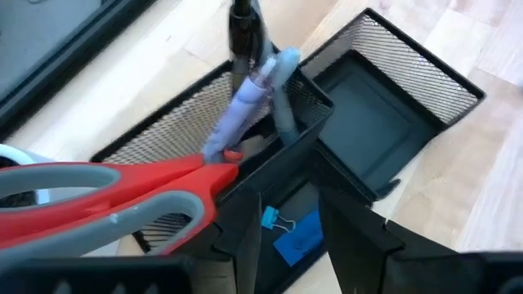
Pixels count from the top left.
**Which way should you move, and how far in each direction, so you point directly at the clip at (x=269, y=217)?
1) left: 0.2 inches, down: 2.3 inches 2) left: 0.2 inches, up: 2.3 inches**
1

**How far does the hand have to reach forward to get level with the clip at (x=269, y=217)?
1) 2.8 inches 2) 12.8 inches 3) 5.9 inches 4) 27.4 inches**
1

